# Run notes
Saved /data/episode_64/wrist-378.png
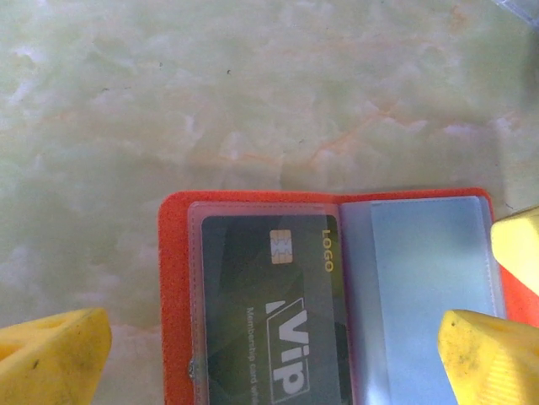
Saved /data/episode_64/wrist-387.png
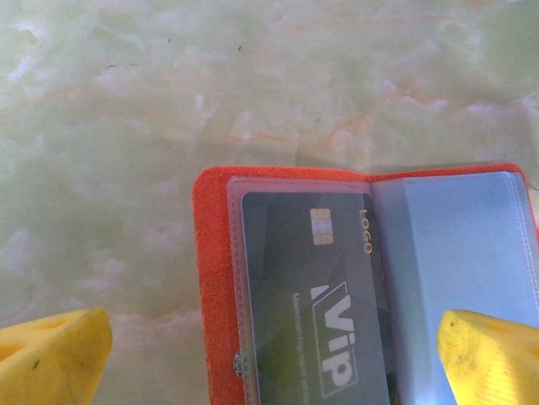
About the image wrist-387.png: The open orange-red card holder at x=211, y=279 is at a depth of 0.08 m.
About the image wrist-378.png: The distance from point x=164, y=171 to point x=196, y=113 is 0.03 m.
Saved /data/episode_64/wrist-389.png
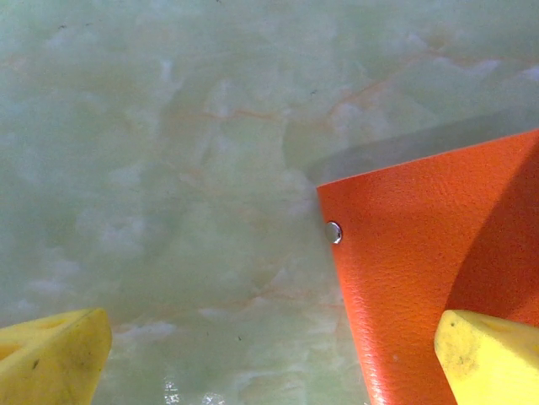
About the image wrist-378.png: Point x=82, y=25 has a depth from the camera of 0.14 m.
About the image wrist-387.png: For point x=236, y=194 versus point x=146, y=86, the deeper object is point x=146, y=86.
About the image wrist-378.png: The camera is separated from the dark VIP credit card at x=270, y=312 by 0.11 m.
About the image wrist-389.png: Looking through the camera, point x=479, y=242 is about 0.09 m away.
